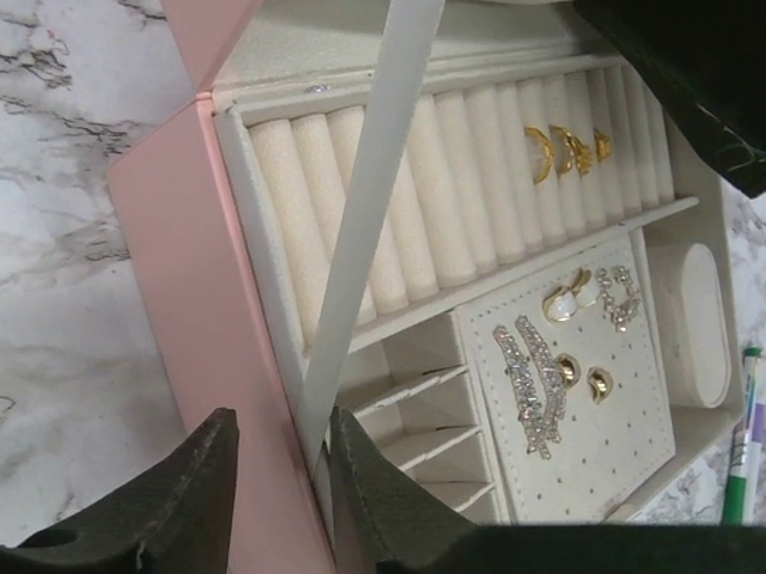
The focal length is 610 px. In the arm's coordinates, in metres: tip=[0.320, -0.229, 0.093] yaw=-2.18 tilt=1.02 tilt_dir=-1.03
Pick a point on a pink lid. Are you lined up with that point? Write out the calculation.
Pink lid: pixel (199, 31)
Where the gripper would land if lowered straight down: (281, 421)
Gap right in the picture ≈ -0.028 m
Gap up in the picture ≈ 0.083 m
Picture right, in the arm's axes = (cos(yaw), sin(yaw)) = (cos(-2.18), sin(-2.18)) = (-0.572, -0.820)
Picture up, in the arm's axes = (-sin(yaw), cos(yaw)) = (0.820, -0.572)
Move = gap right × picture right + gap up × picture up = -0.028 × (-0.572, -0.820) + 0.083 × (0.820, -0.572) = (0.084, -0.025) m
Target = tip + move = (0.320, -0.229) + (0.084, -0.025) = (0.404, -0.254) m
Distance to move = √(0.084² + (-0.025)²) = 0.088 m
Lined up (within 0.02 m)? 0.088 ≥ 0.02, so no
